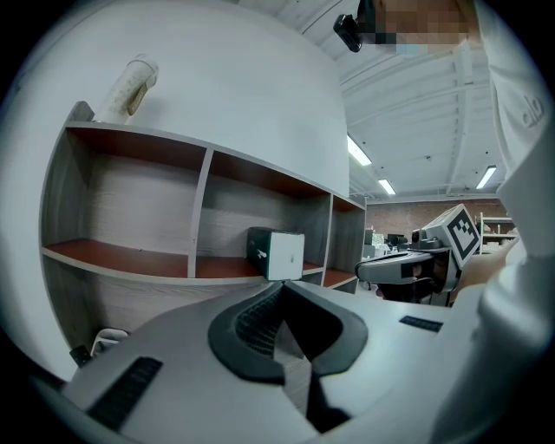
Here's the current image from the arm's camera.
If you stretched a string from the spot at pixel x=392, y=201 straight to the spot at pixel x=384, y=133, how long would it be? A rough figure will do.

Approx. 330 cm.

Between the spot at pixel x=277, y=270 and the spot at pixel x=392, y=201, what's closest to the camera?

The spot at pixel x=277, y=270.

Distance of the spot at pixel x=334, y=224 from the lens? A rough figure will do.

Approx. 57 cm.

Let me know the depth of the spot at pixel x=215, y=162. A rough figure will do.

Approx. 23 cm.

